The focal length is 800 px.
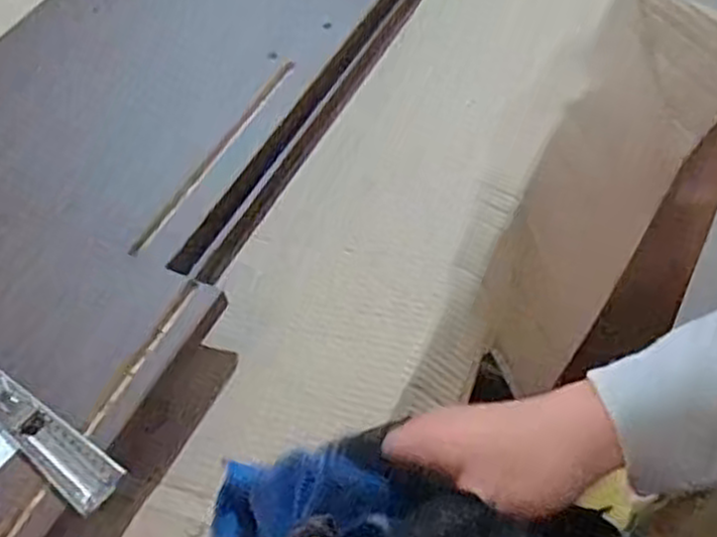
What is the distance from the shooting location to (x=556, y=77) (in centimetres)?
72.5

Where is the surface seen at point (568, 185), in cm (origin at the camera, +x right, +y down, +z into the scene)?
(19.0, -7.5, 71.5)

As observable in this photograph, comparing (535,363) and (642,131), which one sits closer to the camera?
(535,363)

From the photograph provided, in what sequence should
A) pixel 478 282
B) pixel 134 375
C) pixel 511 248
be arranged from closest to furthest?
1. pixel 134 375
2. pixel 478 282
3. pixel 511 248

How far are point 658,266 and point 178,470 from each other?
1.776 feet

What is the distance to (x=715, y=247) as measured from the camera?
1.600 m

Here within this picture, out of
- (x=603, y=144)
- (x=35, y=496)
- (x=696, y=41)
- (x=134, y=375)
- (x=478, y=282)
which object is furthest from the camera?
(x=696, y=41)

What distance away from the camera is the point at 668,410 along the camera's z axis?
34.9cm

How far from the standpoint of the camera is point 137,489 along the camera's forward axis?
0.530m

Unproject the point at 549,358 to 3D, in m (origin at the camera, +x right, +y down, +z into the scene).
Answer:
(0.173, 0.081, 0.713)

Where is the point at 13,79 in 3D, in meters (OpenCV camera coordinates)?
(-0.302, -0.166, 0.722)

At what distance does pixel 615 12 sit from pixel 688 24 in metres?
0.098

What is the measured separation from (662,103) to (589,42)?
0.138 m

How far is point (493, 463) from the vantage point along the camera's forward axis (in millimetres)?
342

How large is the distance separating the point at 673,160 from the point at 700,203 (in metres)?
0.058

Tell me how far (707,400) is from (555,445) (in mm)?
71

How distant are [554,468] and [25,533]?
317mm

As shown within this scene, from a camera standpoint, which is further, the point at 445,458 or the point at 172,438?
the point at 172,438

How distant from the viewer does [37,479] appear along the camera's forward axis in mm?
491

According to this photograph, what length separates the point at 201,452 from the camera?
1.768ft

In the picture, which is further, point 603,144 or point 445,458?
point 603,144

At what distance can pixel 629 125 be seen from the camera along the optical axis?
80.4 centimetres

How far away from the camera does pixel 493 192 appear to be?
0.636 meters
